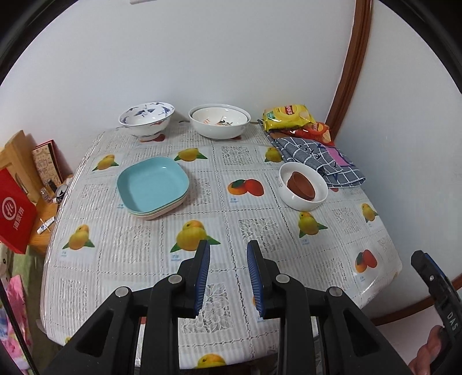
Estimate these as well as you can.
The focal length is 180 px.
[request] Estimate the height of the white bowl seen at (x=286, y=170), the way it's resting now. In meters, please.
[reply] 0.059 m
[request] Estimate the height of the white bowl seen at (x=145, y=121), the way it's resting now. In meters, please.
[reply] 0.078 m
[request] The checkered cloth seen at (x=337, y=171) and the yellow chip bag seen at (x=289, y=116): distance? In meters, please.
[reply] 0.248 m
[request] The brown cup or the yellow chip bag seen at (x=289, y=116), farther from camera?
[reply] The yellow chip bag
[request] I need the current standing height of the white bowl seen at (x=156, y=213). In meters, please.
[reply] 0.026 m
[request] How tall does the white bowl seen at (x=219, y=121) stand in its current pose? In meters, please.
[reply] 0.067 m
